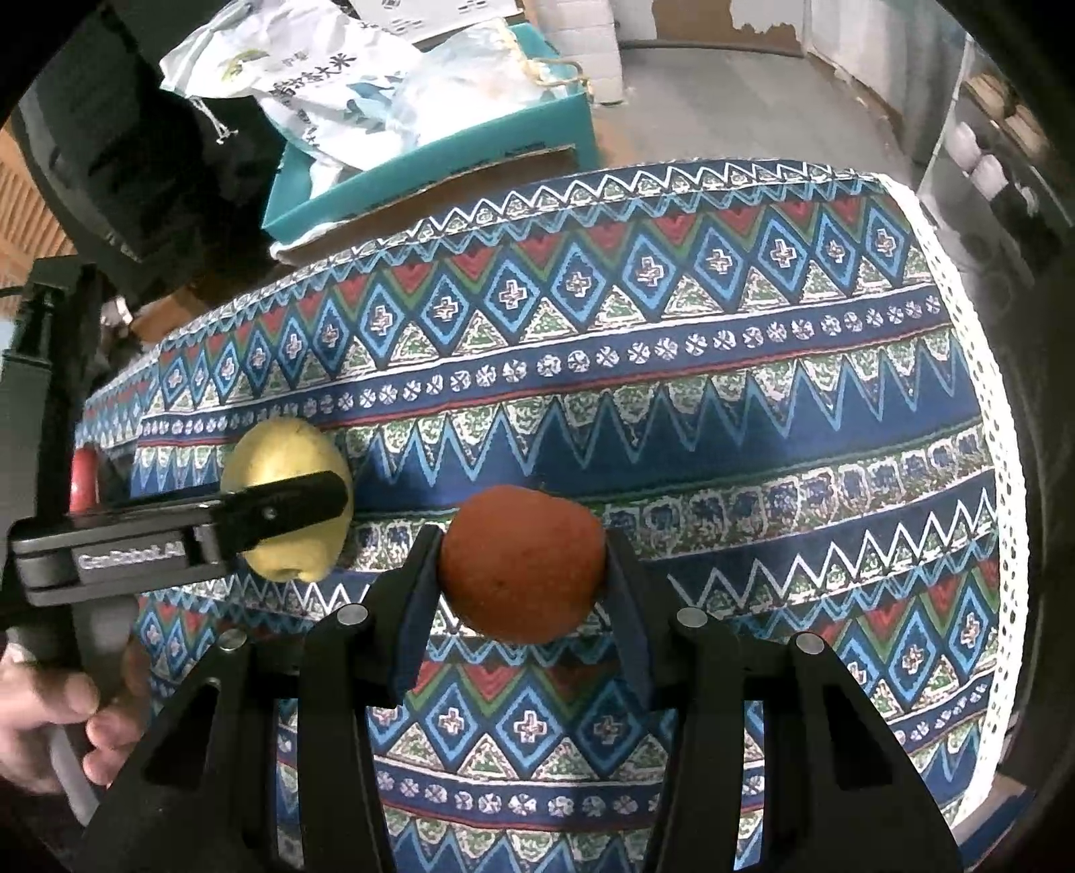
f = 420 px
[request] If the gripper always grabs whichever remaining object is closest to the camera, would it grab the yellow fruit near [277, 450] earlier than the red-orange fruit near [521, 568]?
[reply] no
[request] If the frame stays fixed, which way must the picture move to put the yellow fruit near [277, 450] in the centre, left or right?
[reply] right
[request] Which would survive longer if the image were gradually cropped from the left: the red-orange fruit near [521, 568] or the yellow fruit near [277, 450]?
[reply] the red-orange fruit
